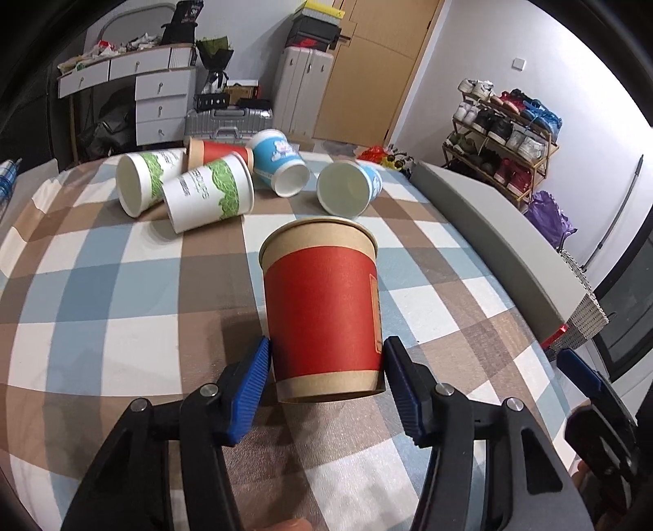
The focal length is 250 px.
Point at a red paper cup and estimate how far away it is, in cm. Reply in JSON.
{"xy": [318, 264], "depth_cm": 11.6}
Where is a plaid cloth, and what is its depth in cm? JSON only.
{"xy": [116, 309], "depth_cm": 14.8}
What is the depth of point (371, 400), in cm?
16.4
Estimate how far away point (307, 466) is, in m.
0.12
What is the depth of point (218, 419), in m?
0.07
